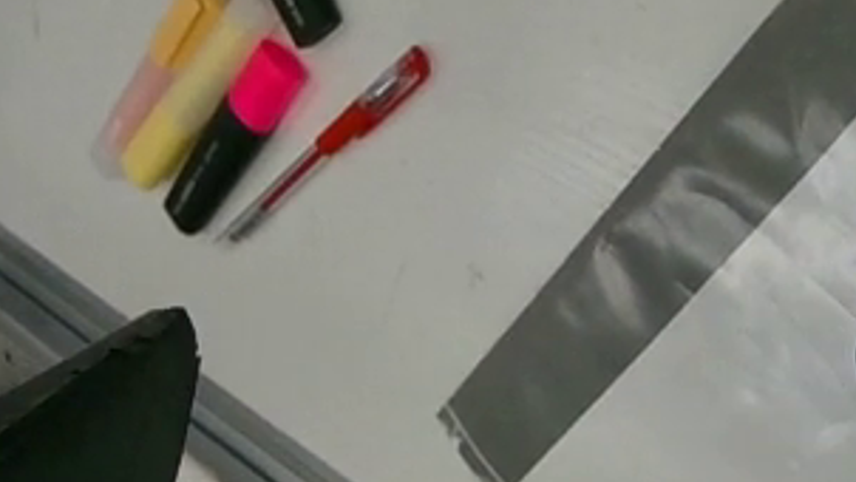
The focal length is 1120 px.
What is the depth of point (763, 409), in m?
0.357
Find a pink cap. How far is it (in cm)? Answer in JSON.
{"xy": [276, 75], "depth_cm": 46.5}
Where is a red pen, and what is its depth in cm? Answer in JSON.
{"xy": [406, 75], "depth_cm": 43.7}
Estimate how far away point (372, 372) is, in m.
0.467
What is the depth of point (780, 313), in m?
0.353
